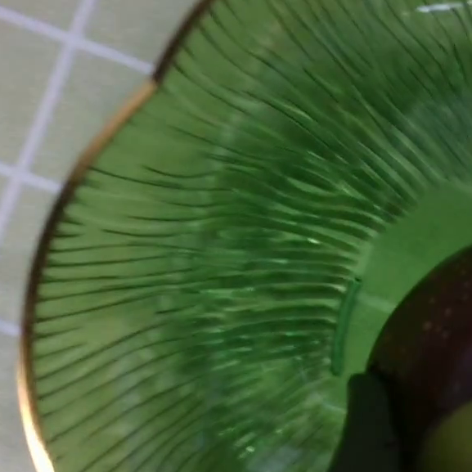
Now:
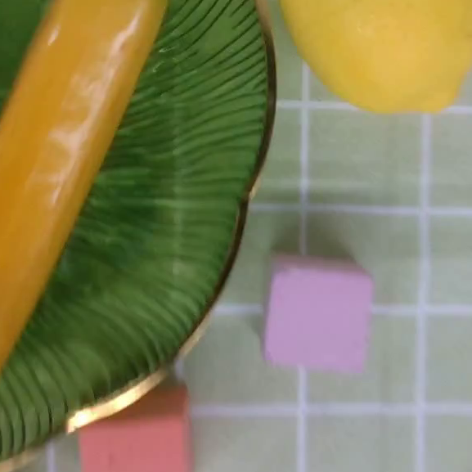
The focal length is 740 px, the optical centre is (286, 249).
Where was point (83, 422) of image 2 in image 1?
out of view
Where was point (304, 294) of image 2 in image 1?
out of view
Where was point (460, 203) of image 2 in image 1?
out of view
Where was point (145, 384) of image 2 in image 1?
out of view
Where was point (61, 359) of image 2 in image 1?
out of view
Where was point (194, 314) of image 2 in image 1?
out of view
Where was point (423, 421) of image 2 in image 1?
out of view
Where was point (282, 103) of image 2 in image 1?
out of view
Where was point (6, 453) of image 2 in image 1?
out of view
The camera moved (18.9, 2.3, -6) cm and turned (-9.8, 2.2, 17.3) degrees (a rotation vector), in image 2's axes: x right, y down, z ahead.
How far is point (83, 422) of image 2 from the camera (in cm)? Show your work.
In image 1: out of view, so can't triangulate
Estimated depth ~ 25.8 cm
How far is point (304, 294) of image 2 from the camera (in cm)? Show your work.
In image 1: out of view, so can't triangulate
Estimated depth ~ 26.2 cm
